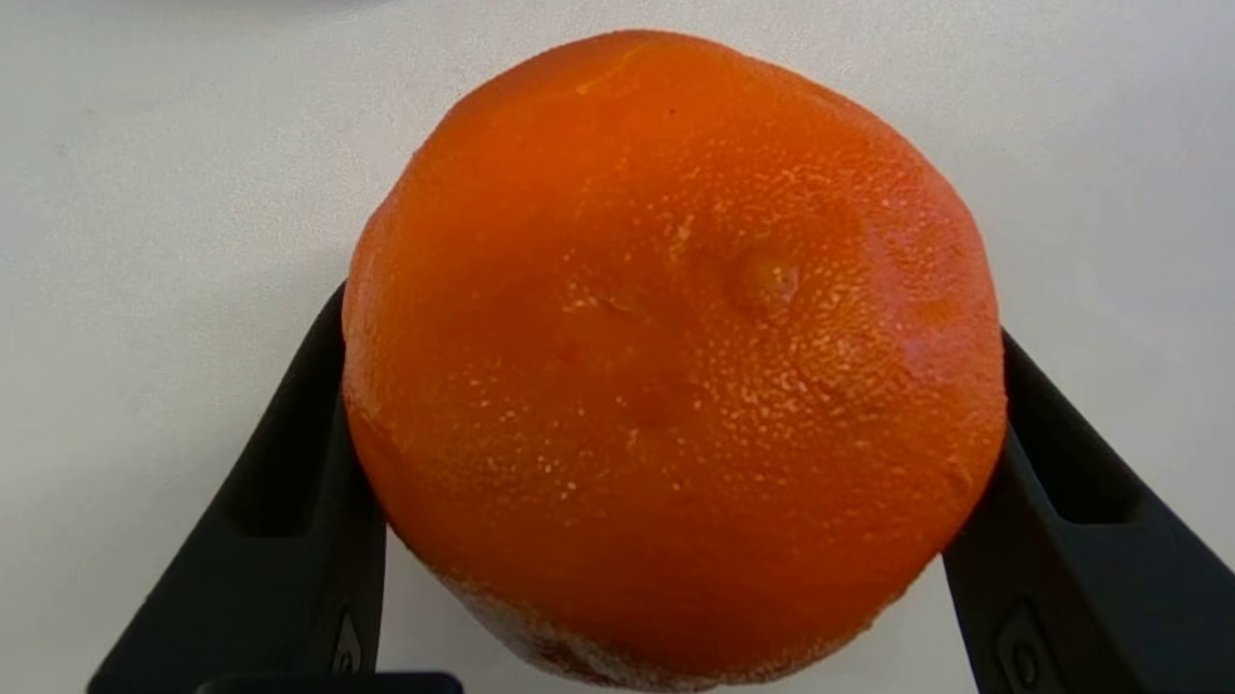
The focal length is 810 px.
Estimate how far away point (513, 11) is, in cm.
14.2
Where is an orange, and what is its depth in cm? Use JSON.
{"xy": [673, 385], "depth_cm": 6.4}
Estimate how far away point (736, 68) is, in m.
0.08
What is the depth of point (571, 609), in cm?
6.7
